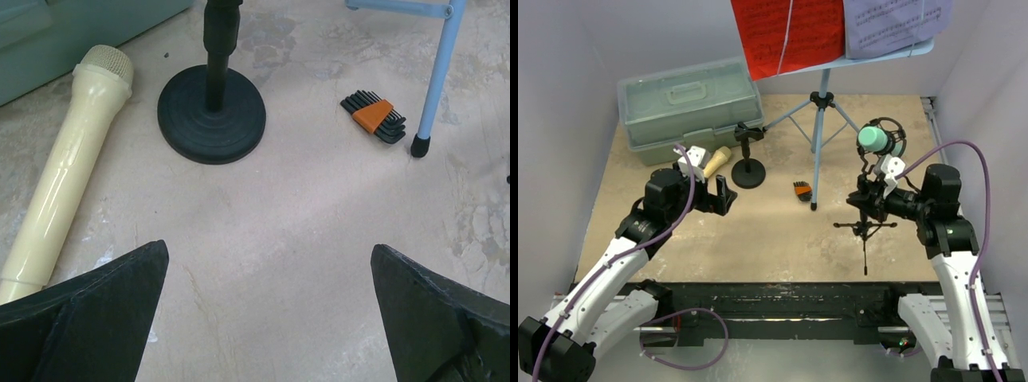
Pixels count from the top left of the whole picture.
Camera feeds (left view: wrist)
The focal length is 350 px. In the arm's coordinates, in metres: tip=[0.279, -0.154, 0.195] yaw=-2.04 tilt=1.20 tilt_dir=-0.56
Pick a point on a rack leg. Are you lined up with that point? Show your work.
Rack leg: at (435, 79)
Going straight down, the gripper lands at: (234, 286)
Gap right in the picture ≈ 0.182 m
Gap up in the picture ≈ 0.194 m
Picture right, in the arm's axes = (cos(yaw), sin(yaw)) = (cos(-2.04), sin(-2.04)) = (-0.452, -0.892)
Picture up, in the arm's axes = (-sin(yaw), cos(yaw)) = (0.892, -0.452)
Move = gap right × picture right + gap up × picture up = 0.182 × (-0.452, -0.892) + 0.194 × (0.892, -0.452) = (0.091, -0.250) m
Target = tip + move = (0.279, -0.154) + (0.091, -0.250) = (0.370, -0.404) m
Distance to move = √(0.091² + (-0.250)²) = 0.266 m
Lined up (within 0.02 m)? 0.266 ≥ 0.02, so no
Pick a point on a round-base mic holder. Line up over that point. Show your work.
Round-base mic holder: at (211, 114)
Going straight down, the gripper lands at: (234, 286)
Gap right in the picture ≈ -0.033 m
Gap up in the picture ≈ 0.162 m
Picture right, in the arm's axes = (cos(yaw), sin(yaw)) = (cos(-2.04), sin(-2.04)) = (-0.452, -0.892)
Picture up, in the arm's axes = (-sin(yaw), cos(yaw)) = (0.892, -0.452)
Move = gap right × picture right + gap up × picture up = -0.033 × (-0.452, -0.892) + 0.162 × (0.892, -0.452) = (0.159, -0.044) m
Target = tip + move = (0.279, -0.154) + (0.159, -0.044) = (0.438, -0.198) m
Distance to move = √(0.159² + (-0.044)²) = 0.165 m
Already lined up (within 0.02 m)? 0.165 ≥ 0.02, so no
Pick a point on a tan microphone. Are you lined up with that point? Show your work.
Tan microphone: at (63, 191)
Going straight down, the gripper lands at: (234, 286)
Gap right in the picture ≈ -0.145 m
Gap up in the picture ≈ 0.069 m
Picture right, in the arm's axes = (cos(yaw), sin(yaw)) = (cos(-2.04), sin(-2.04)) = (-0.452, -0.892)
Picture up, in the arm's axes = (-sin(yaw), cos(yaw)) = (0.892, -0.452)
Move = gap right × picture right + gap up × picture up = -0.145 × (-0.452, -0.892) + 0.069 × (0.892, -0.452) = (0.127, 0.098) m
Target = tip + move = (0.279, -0.154) + (0.127, 0.098) = (0.406, -0.056) m
Distance to move = √(0.127² + 0.098²) = 0.160 m
Lined up (within 0.02 m)? 0.160 ≥ 0.02, so no
